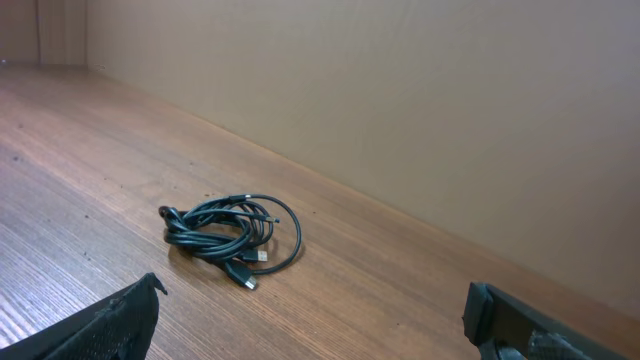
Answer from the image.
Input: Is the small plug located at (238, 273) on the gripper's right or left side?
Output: left
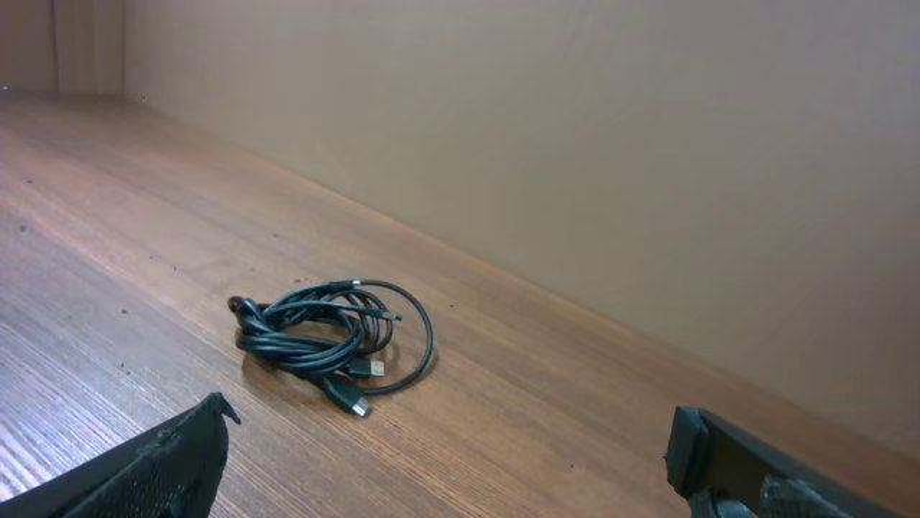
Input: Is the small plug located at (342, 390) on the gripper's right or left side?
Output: left
